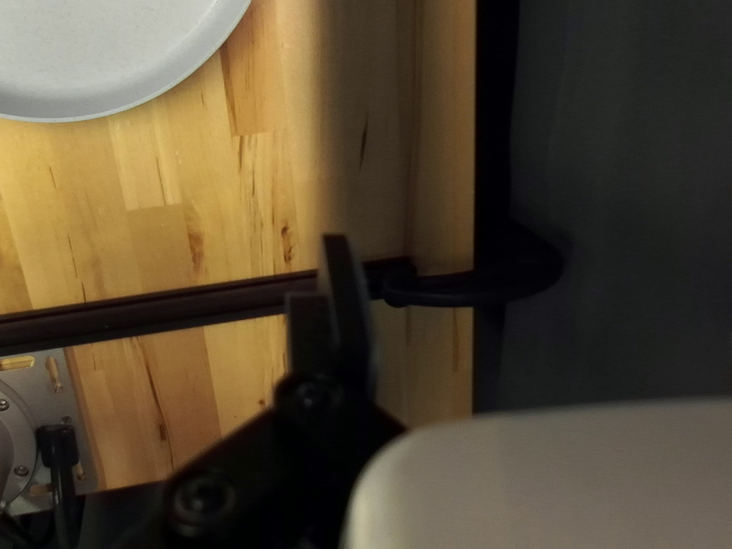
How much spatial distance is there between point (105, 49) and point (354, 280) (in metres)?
0.307

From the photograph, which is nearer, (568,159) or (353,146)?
(353,146)

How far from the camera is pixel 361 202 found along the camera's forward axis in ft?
1.468

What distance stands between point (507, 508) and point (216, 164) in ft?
1.210

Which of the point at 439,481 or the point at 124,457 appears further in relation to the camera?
the point at 124,457

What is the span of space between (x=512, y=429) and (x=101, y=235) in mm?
379

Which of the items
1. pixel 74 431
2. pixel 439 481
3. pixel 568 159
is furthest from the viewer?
pixel 568 159

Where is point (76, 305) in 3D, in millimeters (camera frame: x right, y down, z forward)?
(-186, 20, 425)

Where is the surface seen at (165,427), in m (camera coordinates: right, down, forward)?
(-0.142, 0.109, 0.477)

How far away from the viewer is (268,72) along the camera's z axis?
15.74 inches

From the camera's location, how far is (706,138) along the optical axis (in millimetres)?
387

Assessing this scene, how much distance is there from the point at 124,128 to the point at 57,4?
0.245 ft

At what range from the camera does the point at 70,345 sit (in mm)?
415

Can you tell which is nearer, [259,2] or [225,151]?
[259,2]

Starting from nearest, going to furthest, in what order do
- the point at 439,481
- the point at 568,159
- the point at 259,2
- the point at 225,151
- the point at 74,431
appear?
1. the point at 439,481
2. the point at 259,2
3. the point at 225,151
4. the point at 74,431
5. the point at 568,159

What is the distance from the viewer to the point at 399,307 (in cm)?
45.1

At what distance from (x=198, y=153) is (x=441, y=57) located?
15.6 cm

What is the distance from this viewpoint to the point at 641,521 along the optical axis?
7.0 centimetres

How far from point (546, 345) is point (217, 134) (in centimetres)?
30.2

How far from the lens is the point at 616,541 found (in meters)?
0.068

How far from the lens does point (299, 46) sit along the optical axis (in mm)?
399

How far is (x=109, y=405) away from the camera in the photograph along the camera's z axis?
1.498 ft

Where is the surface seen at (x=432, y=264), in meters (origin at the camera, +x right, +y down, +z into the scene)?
(0.042, -0.007, 0.464)
